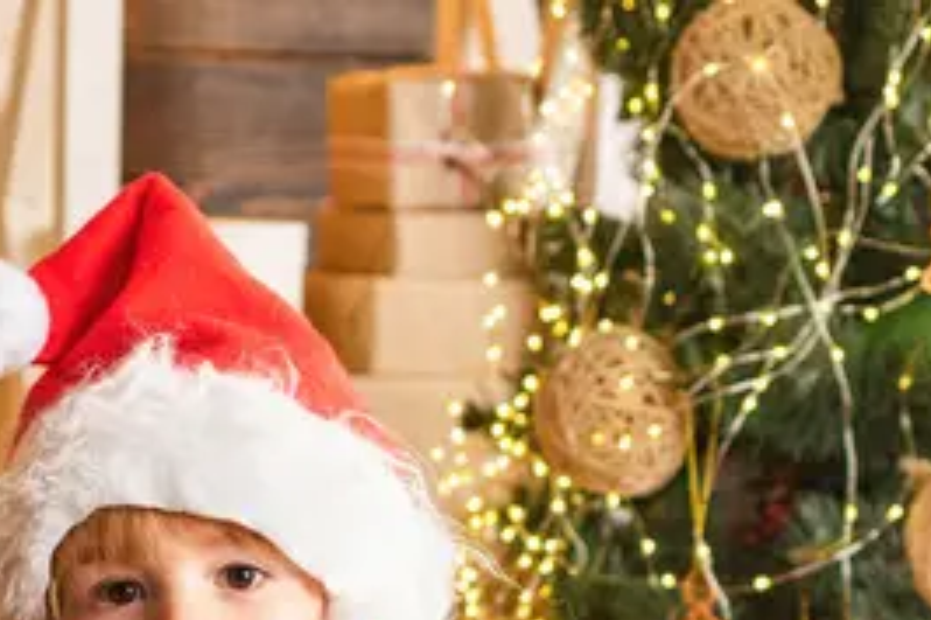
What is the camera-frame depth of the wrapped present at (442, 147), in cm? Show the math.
Opposite edges: (326, 132), (529, 132)
True span across the view ~ 23.6 cm
Span in the image = 529 - 326 = 203 px
Focal length ~ 2960 px
Depth = focal length * true span / span in the image = 2960 * 23.6 / 203 = 344.1 cm
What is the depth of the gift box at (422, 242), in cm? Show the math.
Opposite edges: (310, 239), (510, 248)
True span across the view ~ 23.4 cm
Span in the image = sqrt((510 - 310)**2 + (248 - 239)**2) = 200 px
Depth = focal length * true span / span in the image = 2960 * 23.4 / 200 = 346.3 cm
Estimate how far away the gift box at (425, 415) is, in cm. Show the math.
Opposite edges: (355, 386), (498, 390)
True span across the view ~ 16.8 cm
Span in the image = sqrt((498 - 355)**2 + (390 - 386)**2) = 143 px
Depth = focal length * true span / span in the image = 2960 * 16.8 / 143 = 347.7 cm
